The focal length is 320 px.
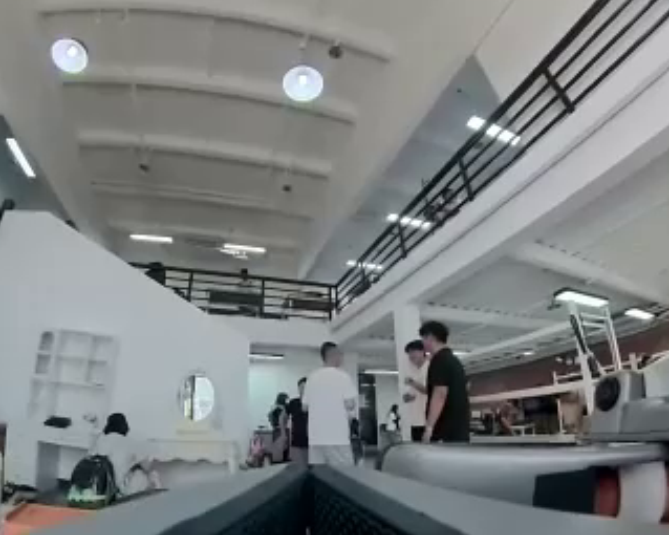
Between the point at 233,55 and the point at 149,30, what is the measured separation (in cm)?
136.0

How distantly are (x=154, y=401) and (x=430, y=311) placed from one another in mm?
3795

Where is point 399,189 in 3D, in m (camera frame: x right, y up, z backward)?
(1.507, 1.806, -7.325)

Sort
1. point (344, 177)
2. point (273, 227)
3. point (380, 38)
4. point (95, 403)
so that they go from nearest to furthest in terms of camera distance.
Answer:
point (95, 403) → point (380, 38) → point (344, 177) → point (273, 227)

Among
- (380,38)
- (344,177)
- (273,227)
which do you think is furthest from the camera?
(273,227)

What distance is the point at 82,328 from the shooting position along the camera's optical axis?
9.911ft

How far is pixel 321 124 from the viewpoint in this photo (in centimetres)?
587.0

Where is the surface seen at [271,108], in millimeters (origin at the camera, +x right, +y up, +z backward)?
(-1085, 2909, -5443)

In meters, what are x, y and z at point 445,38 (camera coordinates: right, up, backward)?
(1.453, 2.947, -3.617)

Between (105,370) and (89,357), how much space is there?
0.247 meters

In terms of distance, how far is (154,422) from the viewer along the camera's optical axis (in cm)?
293.4

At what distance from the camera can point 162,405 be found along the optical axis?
3061 millimetres

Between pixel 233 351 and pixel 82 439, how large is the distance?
2.000 meters

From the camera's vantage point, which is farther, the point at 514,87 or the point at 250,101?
the point at 250,101

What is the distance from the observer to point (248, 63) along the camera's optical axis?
466.8cm

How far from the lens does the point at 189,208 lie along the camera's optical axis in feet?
24.326

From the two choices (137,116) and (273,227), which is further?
(273,227)

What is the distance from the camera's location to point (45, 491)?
6.363ft

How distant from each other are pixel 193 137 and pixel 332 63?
2.995 m

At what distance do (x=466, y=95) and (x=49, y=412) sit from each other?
7748 mm

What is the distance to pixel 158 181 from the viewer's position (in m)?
6.538

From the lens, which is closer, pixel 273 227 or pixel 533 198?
pixel 533 198

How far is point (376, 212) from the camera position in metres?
7.962
